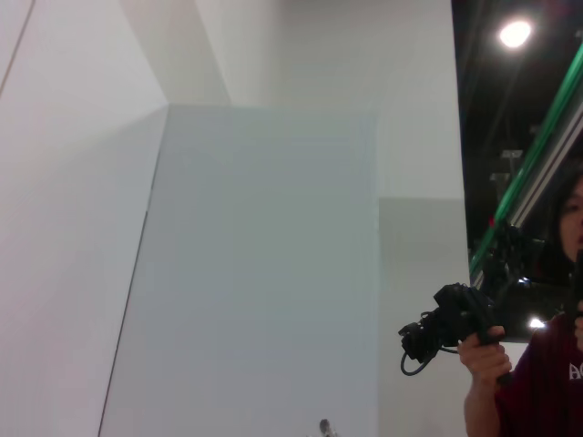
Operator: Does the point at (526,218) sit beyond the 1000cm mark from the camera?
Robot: No.
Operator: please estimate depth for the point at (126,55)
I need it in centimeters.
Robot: About 84.2cm.
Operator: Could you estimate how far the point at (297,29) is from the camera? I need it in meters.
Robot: 2.438m from the camera.
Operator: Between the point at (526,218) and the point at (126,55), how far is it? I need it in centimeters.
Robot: Roughly 466.2cm.
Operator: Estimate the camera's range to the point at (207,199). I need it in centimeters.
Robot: 93.7cm or so.
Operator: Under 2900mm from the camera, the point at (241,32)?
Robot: Yes.
